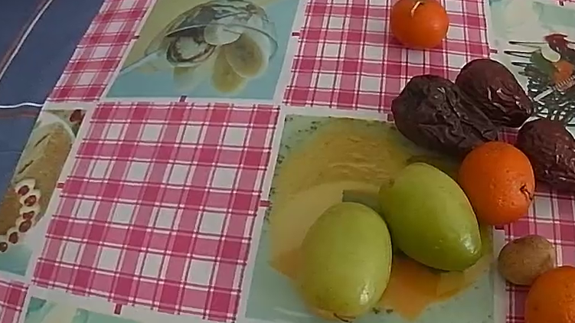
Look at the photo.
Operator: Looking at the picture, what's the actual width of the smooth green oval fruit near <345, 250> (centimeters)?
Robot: ~3.6 centimeters.
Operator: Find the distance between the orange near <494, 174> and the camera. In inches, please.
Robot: ~7.5 inches.
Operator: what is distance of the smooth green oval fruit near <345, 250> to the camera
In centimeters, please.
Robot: ~18.0 centimeters.
